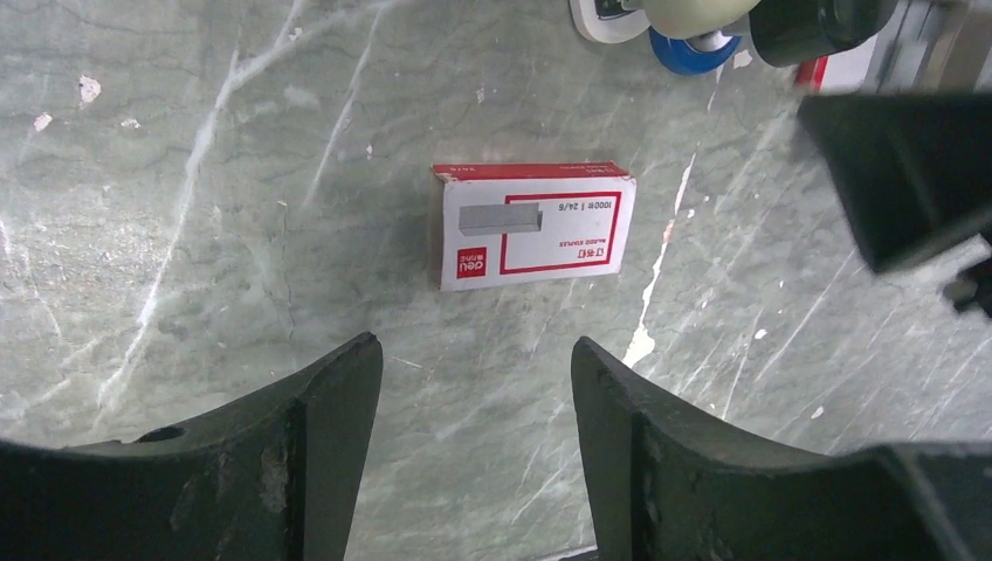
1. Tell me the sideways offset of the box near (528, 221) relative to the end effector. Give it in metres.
right: 0.016
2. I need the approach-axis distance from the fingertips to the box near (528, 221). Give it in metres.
0.038
